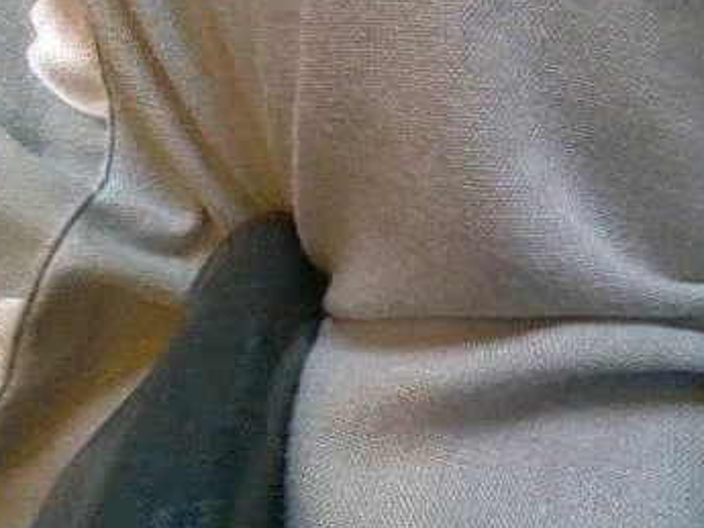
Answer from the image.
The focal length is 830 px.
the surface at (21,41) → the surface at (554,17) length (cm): 7
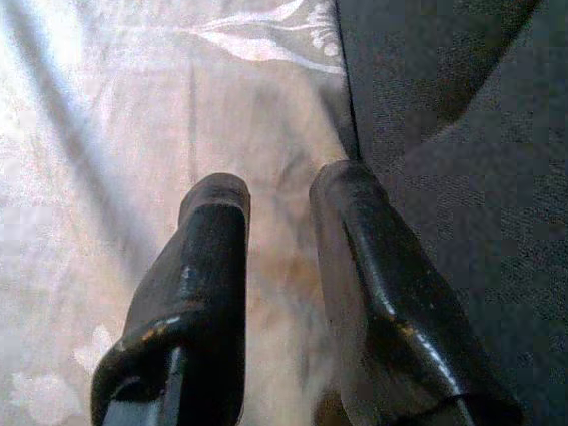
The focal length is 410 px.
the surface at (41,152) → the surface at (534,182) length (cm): 23
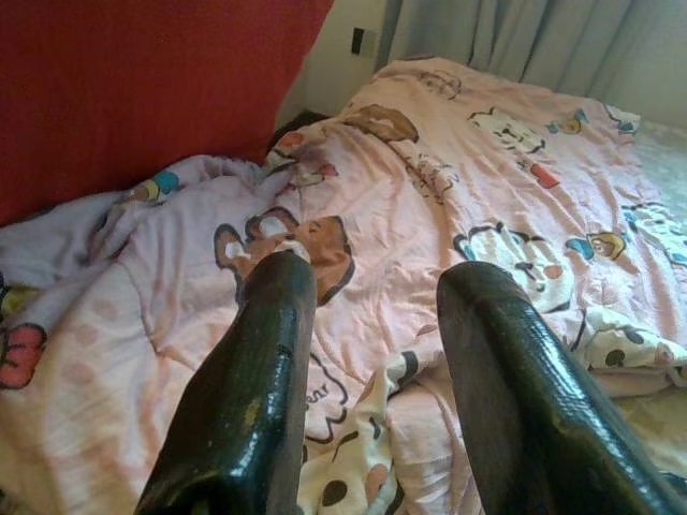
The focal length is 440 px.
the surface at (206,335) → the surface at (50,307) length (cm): 14
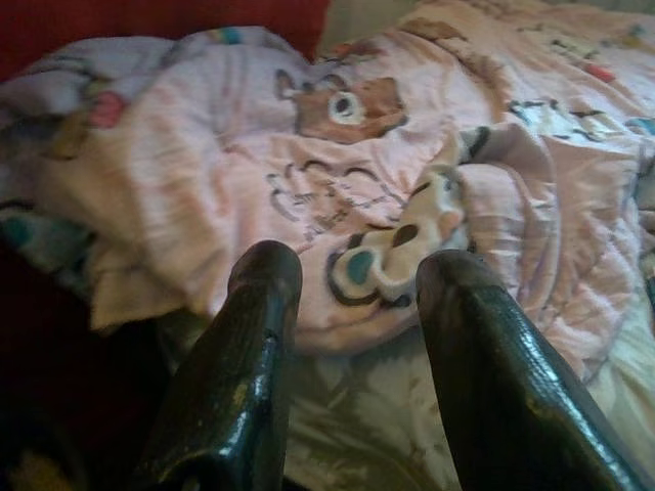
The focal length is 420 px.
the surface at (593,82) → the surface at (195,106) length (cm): 77
